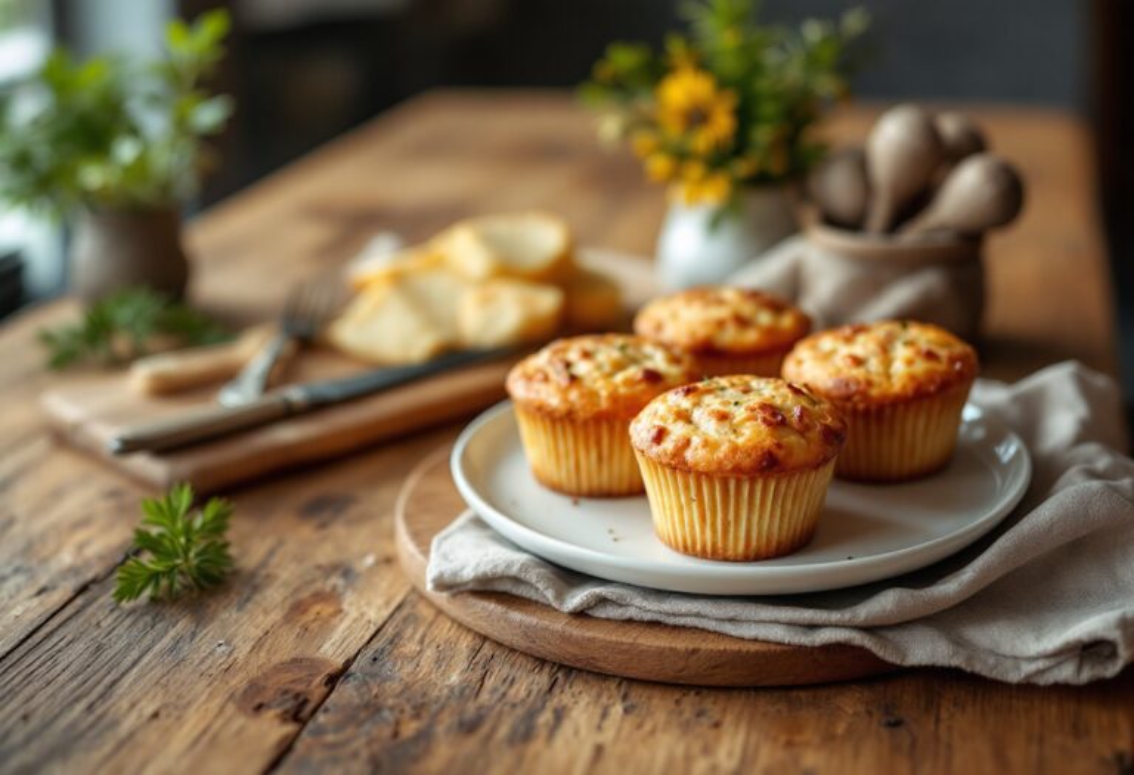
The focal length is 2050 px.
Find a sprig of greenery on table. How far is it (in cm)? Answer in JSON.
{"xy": [127, 329], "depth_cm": 96.7}
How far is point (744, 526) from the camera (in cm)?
71.2
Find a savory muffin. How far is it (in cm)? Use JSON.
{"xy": [737, 465], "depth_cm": 70.4}
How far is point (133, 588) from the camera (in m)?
0.734
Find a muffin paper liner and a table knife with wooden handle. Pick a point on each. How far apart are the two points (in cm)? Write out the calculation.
Muffin paper liner: pixel (734, 511), depth ≈ 70.8 cm
Table knife with wooden handle: pixel (281, 405), depth ≈ 86.7 cm
Gap across the image ≈ 18.2 cm
Depth gap = 86.7 − 70.8 = 15.9 cm
Straight-line distance = √(gap across the image² + depth gap²) = √(18.2² + 15.9²) = 24.2 cm
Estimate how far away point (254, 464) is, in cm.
84.0
